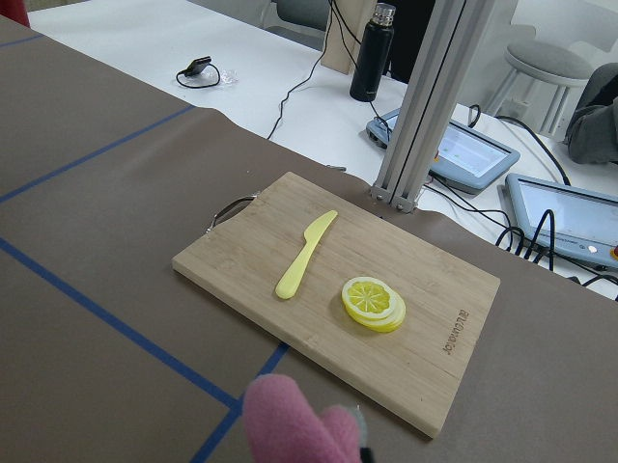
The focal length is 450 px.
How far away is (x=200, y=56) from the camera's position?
3.969 ft

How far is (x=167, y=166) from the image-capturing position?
0.65 m

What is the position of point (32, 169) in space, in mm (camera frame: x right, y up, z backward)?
(-374, 82, -600)

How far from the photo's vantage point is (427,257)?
574 millimetres

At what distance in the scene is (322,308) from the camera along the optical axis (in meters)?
0.48

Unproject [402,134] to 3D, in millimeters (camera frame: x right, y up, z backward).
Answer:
(122, 127, -594)

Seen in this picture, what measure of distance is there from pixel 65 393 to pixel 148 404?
2.86 inches

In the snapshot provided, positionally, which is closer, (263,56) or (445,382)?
(445,382)

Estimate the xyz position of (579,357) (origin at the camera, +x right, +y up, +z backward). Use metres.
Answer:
(0.309, -0.146, -0.511)

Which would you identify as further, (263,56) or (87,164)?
(263,56)

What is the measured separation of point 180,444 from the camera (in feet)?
1.23

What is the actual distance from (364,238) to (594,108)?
37.37 inches

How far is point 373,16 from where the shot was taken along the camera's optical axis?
108.2cm

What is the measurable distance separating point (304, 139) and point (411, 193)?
0.40 metres

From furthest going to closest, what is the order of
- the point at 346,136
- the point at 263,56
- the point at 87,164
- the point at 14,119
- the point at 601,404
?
the point at 263,56, the point at 346,136, the point at 14,119, the point at 87,164, the point at 601,404

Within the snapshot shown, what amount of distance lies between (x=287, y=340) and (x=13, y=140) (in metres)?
0.51

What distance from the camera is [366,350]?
0.45 meters

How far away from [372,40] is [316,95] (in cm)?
18.9

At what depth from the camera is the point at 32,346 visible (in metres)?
0.42

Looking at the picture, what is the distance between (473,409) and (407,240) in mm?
225

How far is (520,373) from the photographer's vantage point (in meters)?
0.48

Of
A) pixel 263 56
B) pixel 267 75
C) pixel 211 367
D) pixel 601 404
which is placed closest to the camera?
pixel 211 367

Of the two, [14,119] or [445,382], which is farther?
[14,119]
